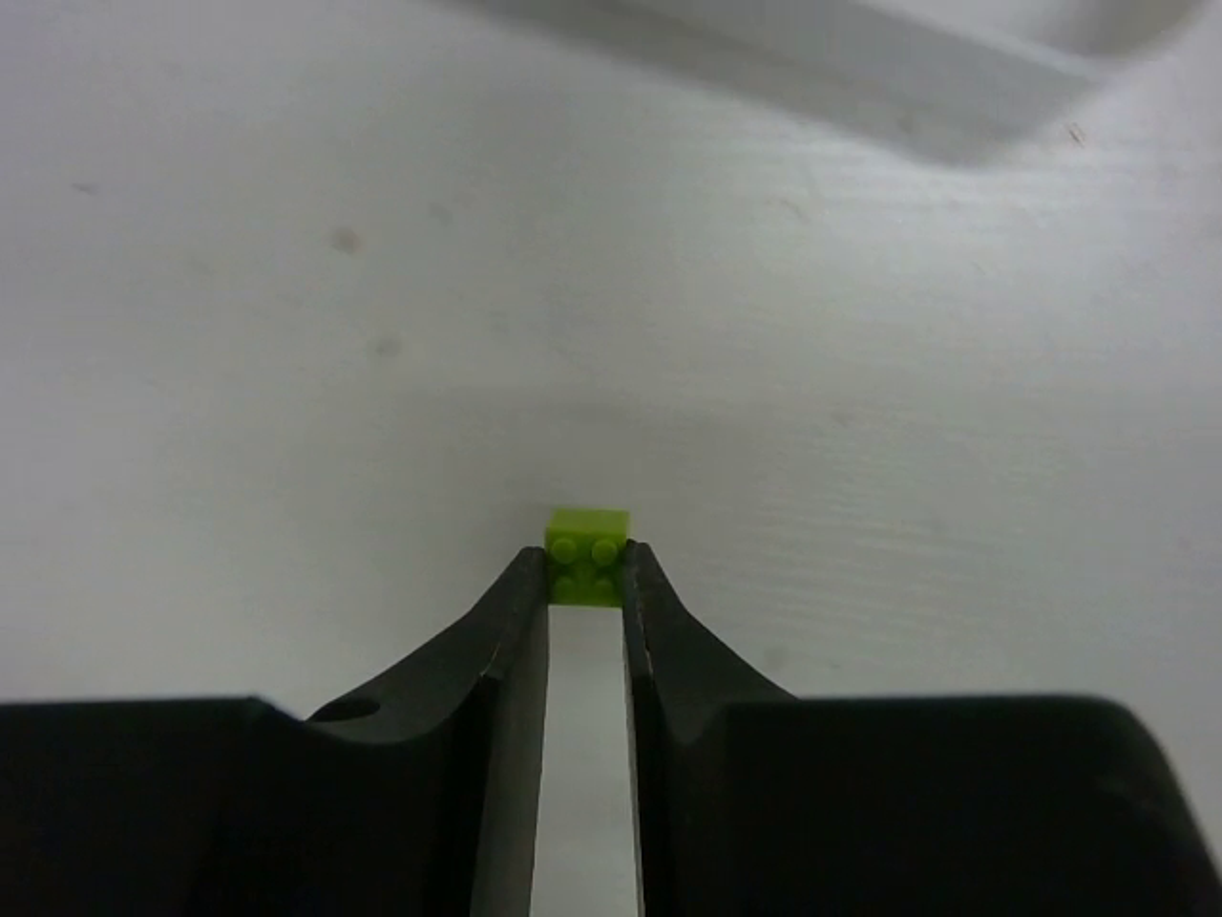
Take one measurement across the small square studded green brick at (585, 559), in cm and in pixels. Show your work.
True size: about 1.8 cm
Opposite edges: (584, 603), (587, 510)
Size in the image = sqrt((587 - 584)^2 + (603 - 510)^2) = 93 px
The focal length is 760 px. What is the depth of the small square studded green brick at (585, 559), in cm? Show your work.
Distance = focal length * true size / size in the image = 760 * 1.8 / 93 = 14.7 cm
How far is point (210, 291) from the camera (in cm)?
18.7
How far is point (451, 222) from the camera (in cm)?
17.5
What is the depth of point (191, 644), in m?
0.206
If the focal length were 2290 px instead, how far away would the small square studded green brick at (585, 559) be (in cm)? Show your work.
Distance = focal length * true size / size in the image = 2290 * 1.8 / 93 = 44.3 cm
